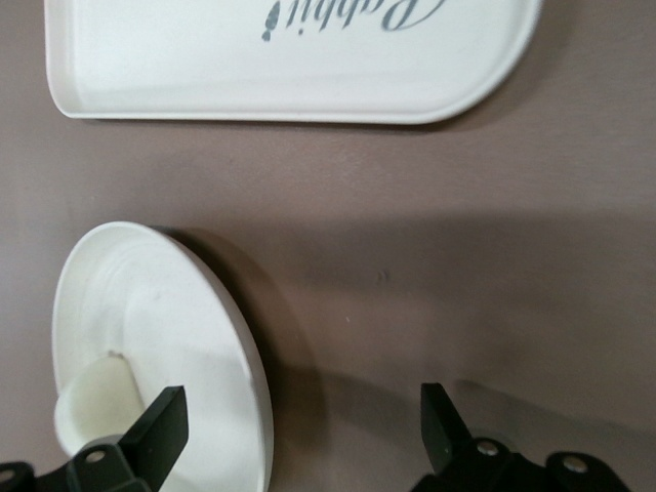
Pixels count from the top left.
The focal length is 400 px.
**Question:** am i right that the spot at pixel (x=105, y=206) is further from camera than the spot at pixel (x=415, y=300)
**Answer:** Yes

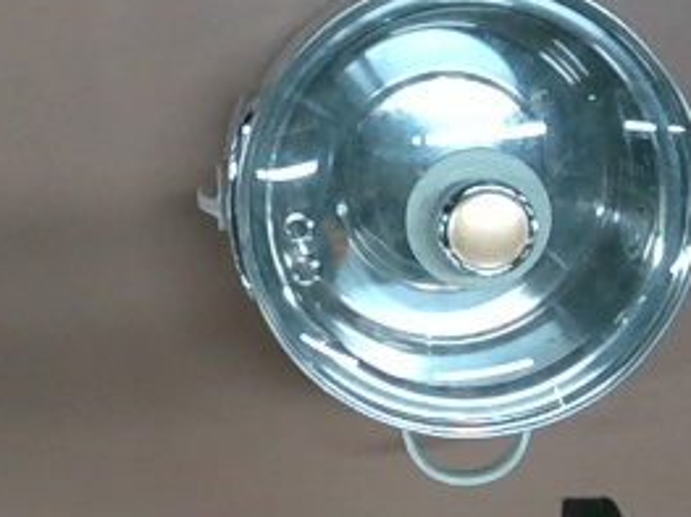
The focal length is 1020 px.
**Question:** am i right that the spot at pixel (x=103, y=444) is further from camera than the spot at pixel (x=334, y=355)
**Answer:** Yes

